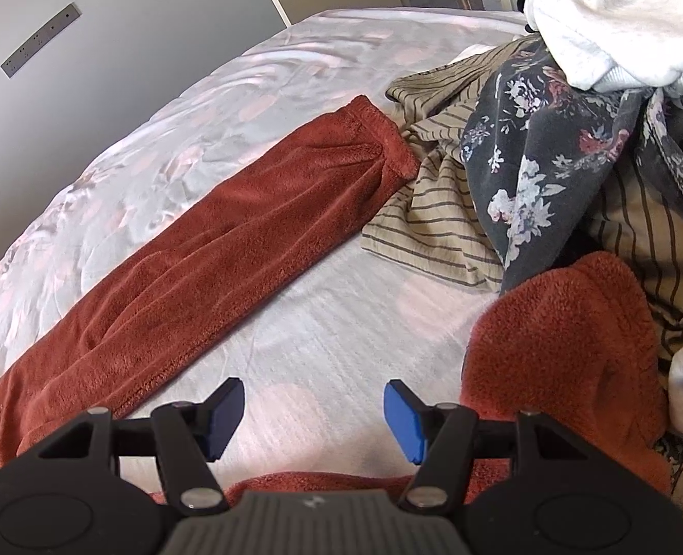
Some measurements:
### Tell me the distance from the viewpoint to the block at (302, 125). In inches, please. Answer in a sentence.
No block in view, so I can't say.

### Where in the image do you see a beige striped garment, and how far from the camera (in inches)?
(436, 206), 10.6 inches

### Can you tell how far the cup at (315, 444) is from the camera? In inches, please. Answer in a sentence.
I can't see the cup here.

